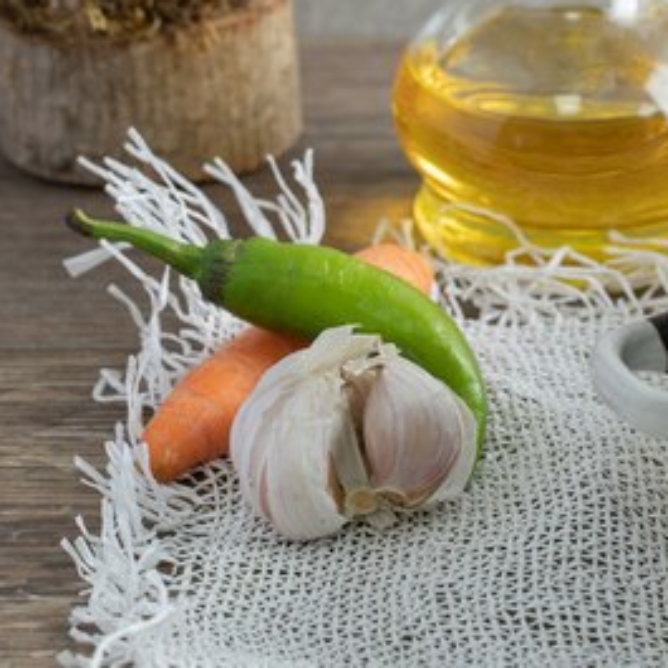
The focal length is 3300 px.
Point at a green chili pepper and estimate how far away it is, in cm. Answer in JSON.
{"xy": [313, 298], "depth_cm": 72.5}
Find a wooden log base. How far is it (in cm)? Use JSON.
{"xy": [152, 94], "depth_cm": 85.0}
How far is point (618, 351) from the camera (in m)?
0.651
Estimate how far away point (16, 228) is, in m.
0.839
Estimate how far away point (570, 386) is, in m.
0.750
